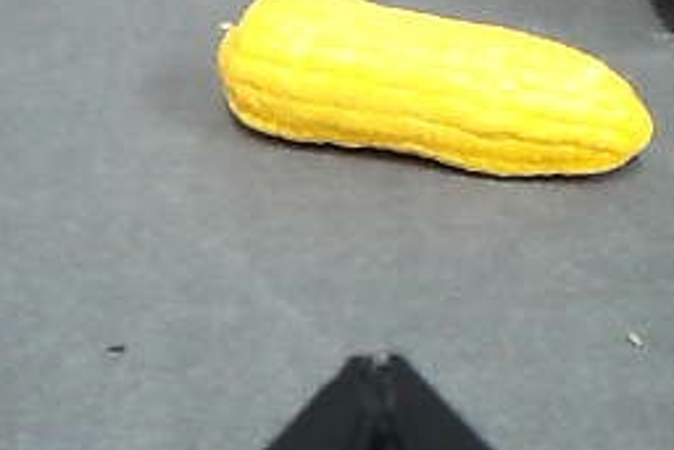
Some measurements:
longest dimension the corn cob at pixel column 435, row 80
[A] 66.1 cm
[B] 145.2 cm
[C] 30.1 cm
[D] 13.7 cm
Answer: [D]
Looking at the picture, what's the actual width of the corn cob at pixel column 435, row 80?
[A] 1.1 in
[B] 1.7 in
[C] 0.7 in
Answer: [B]
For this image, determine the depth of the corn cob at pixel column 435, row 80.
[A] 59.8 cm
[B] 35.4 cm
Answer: [B]
